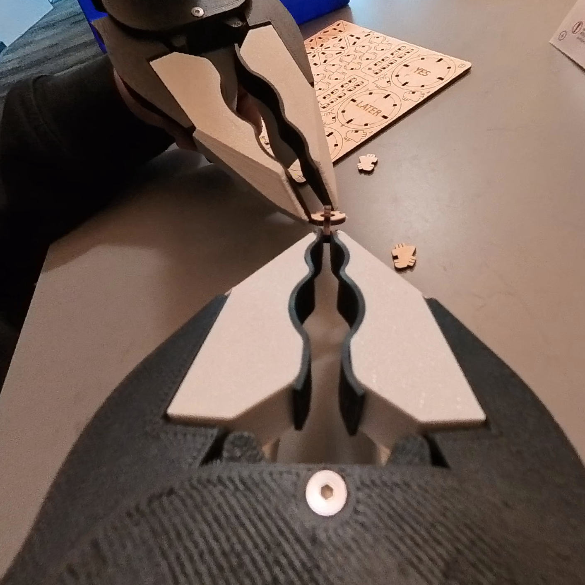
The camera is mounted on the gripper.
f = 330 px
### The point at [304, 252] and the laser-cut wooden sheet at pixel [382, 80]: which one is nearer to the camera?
The point at [304, 252]

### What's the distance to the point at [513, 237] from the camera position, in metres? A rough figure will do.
Approx. 0.17 m

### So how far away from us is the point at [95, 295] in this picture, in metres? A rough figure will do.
Approx. 0.26 m

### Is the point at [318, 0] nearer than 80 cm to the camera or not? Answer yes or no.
Yes

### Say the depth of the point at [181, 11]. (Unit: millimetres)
Approx. 155 mm

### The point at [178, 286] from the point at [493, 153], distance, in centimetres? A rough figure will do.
Approx. 23 cm

